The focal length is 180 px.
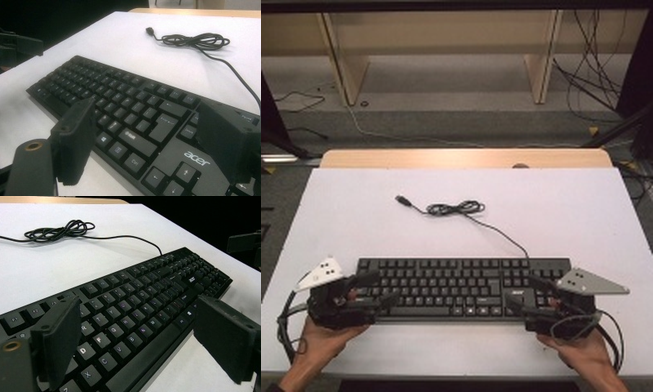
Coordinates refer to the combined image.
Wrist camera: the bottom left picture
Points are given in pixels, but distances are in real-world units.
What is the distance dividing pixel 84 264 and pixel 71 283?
5.0 centimetres

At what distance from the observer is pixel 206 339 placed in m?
0.094

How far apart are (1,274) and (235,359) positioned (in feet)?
0.813

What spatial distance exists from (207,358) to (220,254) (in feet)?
1.278

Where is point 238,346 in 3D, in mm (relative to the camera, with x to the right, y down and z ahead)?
(44, 22, 74)

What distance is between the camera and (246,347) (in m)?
0.071

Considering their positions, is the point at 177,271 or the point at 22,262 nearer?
the point at 22,262

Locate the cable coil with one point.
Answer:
(61, 230)

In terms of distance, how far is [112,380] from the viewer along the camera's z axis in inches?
5.73

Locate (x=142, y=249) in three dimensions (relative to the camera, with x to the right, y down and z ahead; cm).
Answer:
(2.5, -9.5, 37.8)

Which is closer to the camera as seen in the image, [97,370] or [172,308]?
[97,370]

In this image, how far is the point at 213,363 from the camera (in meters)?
0.218

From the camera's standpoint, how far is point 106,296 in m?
0.208

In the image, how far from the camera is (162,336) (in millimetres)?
198

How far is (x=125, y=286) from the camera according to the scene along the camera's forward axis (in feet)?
0.766

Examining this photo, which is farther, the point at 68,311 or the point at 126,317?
the point at 126,317

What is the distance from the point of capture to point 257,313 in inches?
13.47

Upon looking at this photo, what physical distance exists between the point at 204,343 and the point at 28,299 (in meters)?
0.187
